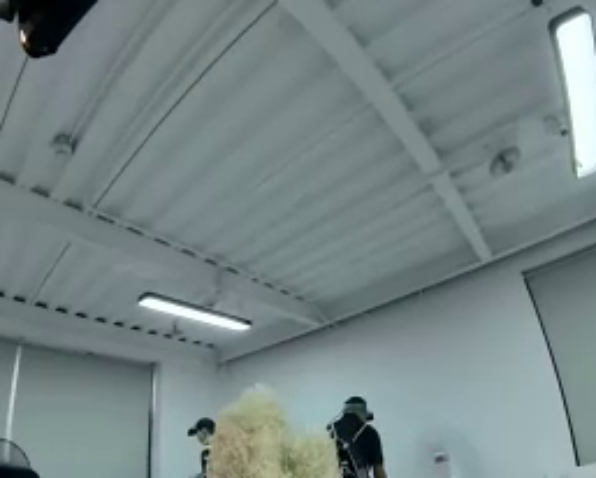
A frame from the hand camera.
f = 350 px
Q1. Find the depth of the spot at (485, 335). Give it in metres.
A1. 2.83 m

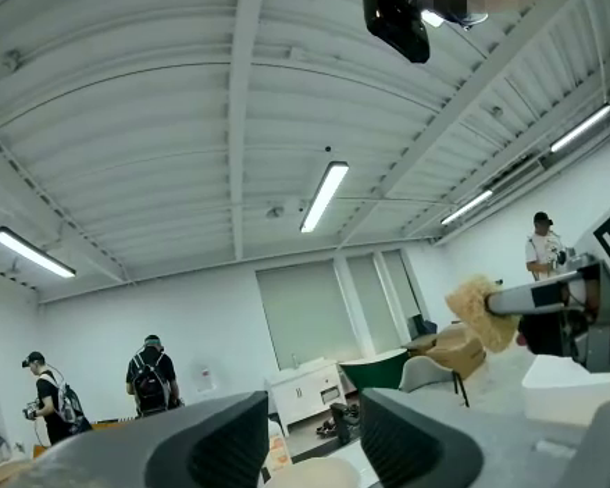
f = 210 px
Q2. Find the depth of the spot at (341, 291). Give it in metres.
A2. 3.69 m

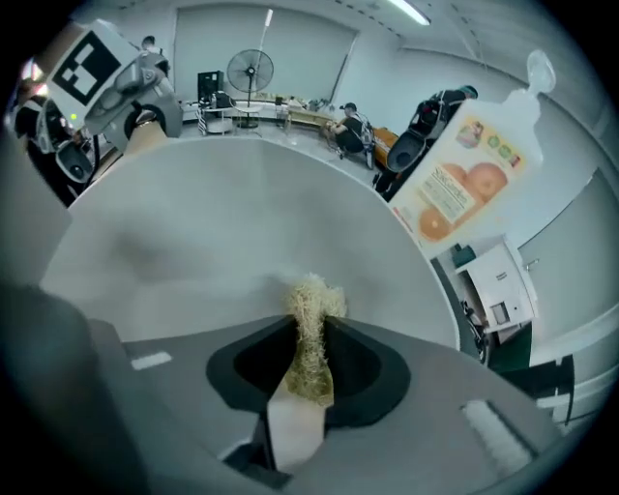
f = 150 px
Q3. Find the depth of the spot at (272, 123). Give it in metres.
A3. 2.51 m

